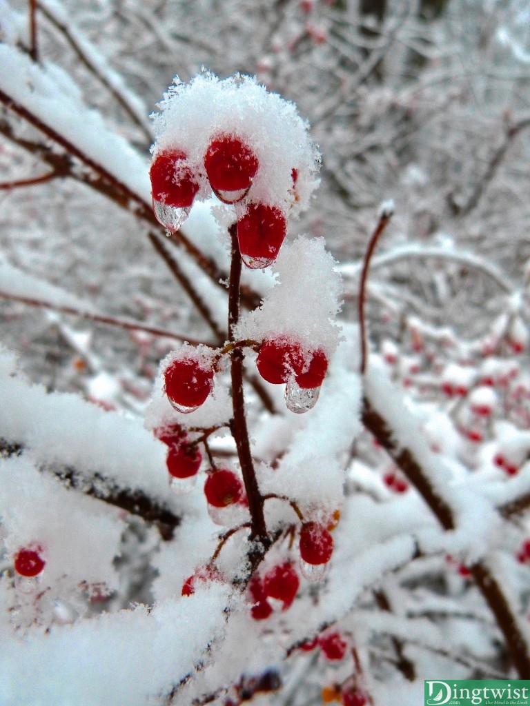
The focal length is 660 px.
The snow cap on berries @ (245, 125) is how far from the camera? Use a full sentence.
From the lens, the snow cap on berries @ (245, 125) is about 96 millimeters away.
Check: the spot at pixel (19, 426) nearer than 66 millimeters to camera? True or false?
False.
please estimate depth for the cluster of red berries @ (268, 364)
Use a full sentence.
The camera's distance to the cluster of red berries @ (268, 364) comes out to 99 millimeters.
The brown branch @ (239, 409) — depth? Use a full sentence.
In camera coordinates, the brown branch @ (239, 409) has a depth of 105 millimeters.
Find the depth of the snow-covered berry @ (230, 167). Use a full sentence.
The snow-covered berry @ (230, 167) is at a depth of 93 millimeters.
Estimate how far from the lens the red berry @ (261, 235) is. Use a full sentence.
Looking through the camera, the red berry @ (261, 235) is about 93 millimeters away.
